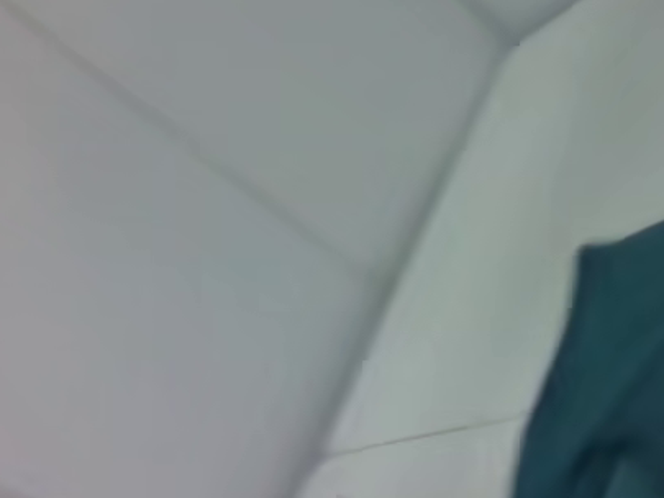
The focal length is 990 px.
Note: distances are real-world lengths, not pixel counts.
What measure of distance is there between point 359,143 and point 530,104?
0.653 feet

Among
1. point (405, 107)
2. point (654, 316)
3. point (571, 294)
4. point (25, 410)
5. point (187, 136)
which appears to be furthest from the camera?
point (405, 107)

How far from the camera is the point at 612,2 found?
1.07 metres

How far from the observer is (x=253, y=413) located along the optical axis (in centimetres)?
101.8

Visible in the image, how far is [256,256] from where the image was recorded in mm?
1056

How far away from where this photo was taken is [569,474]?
0.61 m

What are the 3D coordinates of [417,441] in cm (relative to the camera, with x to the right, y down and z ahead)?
(7.1, 16.0, 82.4)

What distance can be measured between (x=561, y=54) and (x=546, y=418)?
561 millimetres

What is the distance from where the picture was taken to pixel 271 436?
102.2 centimetres

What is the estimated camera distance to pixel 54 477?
919 millimetres

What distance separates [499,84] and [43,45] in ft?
1.80

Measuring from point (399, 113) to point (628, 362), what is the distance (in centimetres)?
61.2

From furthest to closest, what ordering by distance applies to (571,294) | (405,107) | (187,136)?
(405,107) → (187,136) → (571,294)

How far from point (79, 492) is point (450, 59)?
669mm

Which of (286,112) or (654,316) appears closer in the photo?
(654,316)

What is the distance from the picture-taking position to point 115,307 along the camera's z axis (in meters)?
0.97

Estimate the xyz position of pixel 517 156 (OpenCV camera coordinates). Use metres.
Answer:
(0.193, -0.097, 1.027)

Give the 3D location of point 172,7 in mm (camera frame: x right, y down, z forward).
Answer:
(-169, -258, 1066)

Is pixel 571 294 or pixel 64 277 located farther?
pixel 64 277

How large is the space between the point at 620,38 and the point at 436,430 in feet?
1.48

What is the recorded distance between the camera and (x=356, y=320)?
1096 millimetres

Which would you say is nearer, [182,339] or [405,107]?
[182,339]

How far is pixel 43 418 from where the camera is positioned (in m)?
0.93
